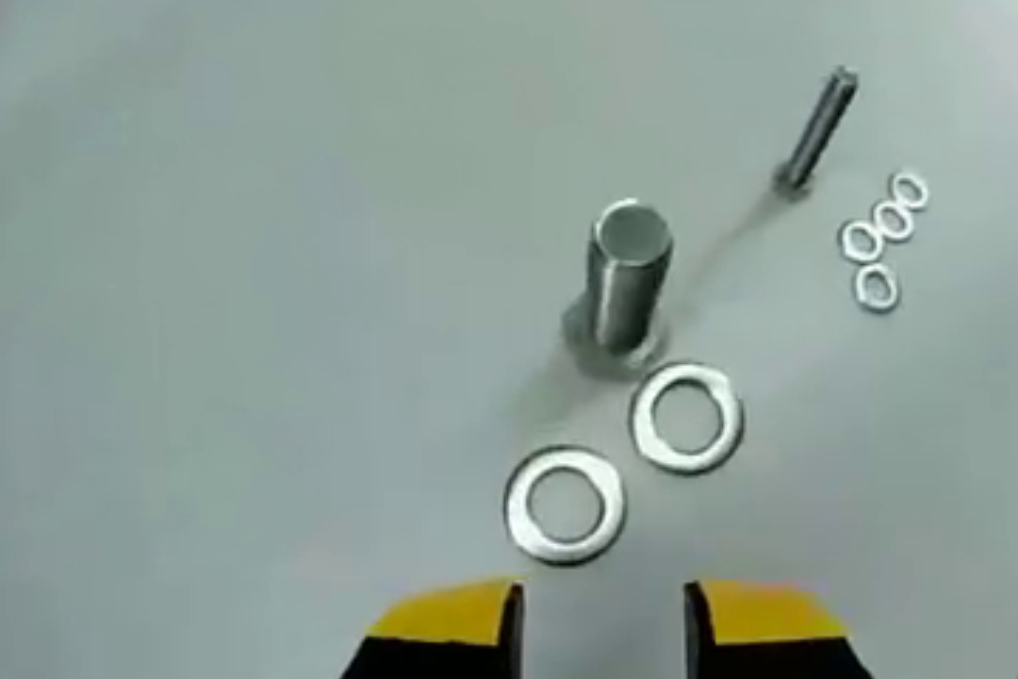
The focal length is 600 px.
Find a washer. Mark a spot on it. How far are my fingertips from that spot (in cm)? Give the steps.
Where the fingertips would meet: pixel (582, 551), depth ≈ 12.4 cm
Washer: pixel (680, 462), depth ≈ 17.7 cm
Ahead = object depth - fingertip depth = 17.7 - 12.4 = 5.3 cm
Right of the fingertips ≈ 2.9 cm
Down from the fingertips ≈ -0.7 cm
Distance = √(ahead² + right² + down²) = √(5.3² + 2.9² + (-0.7)²) = 6.1 cm
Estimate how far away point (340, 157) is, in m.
0.215
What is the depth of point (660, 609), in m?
0.160
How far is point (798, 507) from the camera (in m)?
0.172
